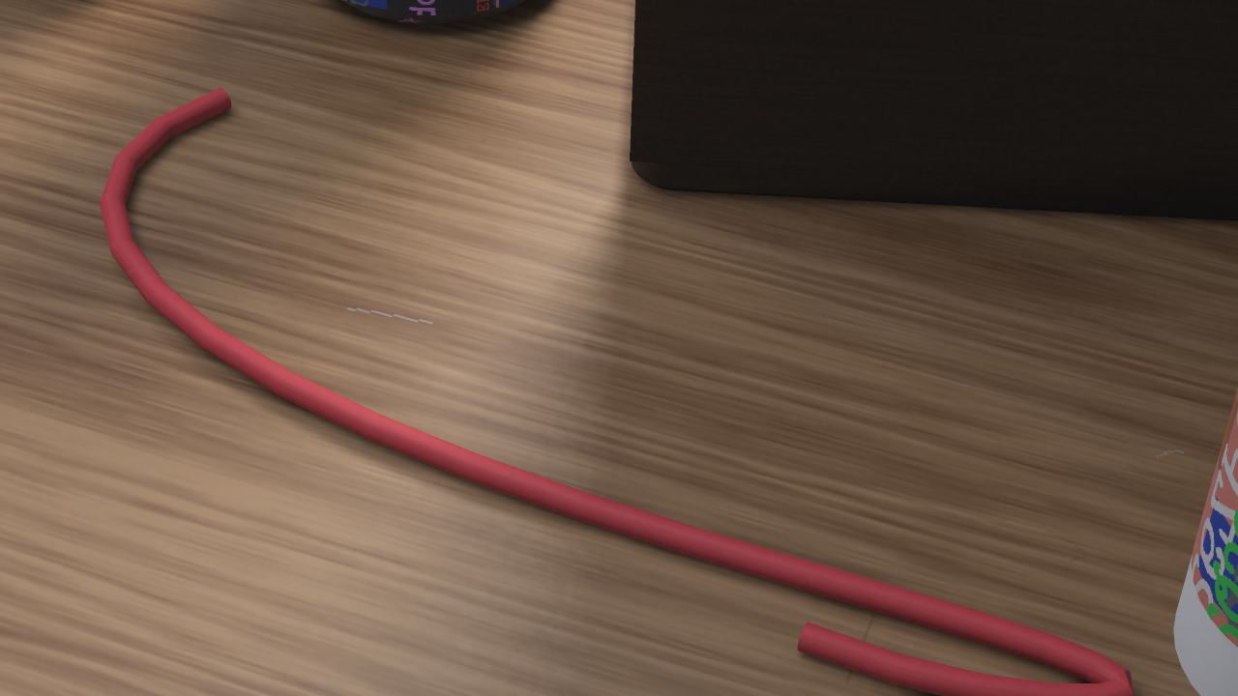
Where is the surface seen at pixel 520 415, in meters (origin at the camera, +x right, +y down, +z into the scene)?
(-0.017, 0.012, 0.393)

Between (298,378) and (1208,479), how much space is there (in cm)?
15.5

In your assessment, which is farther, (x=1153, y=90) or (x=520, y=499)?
(x=1153, y=90)

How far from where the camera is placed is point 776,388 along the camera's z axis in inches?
15.75

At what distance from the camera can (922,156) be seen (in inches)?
16.94

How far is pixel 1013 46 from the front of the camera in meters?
0.41

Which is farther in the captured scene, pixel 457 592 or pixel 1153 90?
pixel 1153 90

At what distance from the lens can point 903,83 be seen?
16.44 inches

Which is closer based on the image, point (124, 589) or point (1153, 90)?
point (124, 589)

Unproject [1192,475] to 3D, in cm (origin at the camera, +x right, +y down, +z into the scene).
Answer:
(9.7, 2.2, 38.6)

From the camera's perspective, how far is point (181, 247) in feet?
1.39

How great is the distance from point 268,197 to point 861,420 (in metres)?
0.12

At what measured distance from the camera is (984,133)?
42.5cm

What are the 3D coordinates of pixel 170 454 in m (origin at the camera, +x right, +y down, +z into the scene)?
(-0.075, 0.018, 0.383)

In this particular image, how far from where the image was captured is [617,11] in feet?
1.61

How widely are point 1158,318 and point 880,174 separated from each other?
0.192ft

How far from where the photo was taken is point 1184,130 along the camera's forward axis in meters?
0.42

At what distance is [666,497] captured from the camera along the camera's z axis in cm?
37.9

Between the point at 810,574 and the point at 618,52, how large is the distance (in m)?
0.16

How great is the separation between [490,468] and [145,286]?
0.08 metres

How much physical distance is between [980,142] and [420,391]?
116mm
